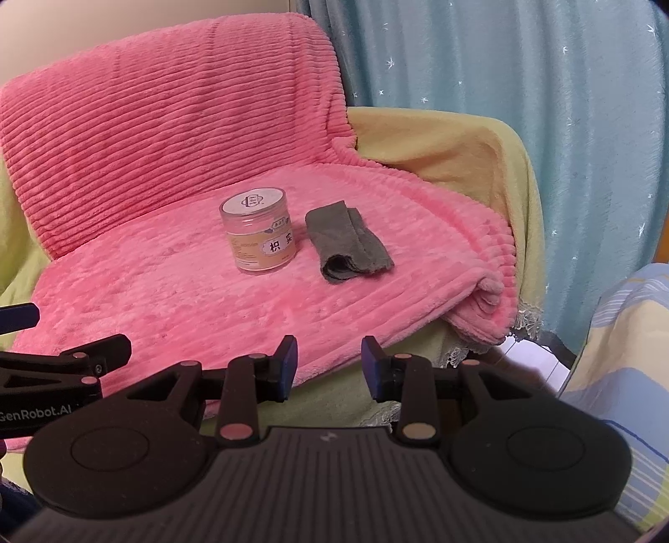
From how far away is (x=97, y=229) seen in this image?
554mm

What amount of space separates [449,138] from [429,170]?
0.098 m

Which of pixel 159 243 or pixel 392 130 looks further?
pixel 392 130

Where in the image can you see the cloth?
(347,242)

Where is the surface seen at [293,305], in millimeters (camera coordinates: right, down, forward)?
(-34, 40, 317)

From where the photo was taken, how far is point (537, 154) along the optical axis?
0.511 metres

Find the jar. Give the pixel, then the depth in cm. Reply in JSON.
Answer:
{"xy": [259, 236], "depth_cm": 35.7}

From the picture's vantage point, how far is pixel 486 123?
0.446 m

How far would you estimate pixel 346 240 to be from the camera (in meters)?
0.376

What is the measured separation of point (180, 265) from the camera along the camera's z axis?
0.419 meters

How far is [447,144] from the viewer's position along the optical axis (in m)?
0.529

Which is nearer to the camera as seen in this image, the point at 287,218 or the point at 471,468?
the point at 471,468

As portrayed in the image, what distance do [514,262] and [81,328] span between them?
2.112 feet

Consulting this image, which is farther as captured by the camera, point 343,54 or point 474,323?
point 343,54

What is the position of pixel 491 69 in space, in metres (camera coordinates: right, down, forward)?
(0.370, -0.446, 0.526)

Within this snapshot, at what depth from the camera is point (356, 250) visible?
0.341m

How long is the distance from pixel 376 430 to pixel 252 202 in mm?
347

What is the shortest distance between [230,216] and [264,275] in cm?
8.3

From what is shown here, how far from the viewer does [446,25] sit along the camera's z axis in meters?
0.547
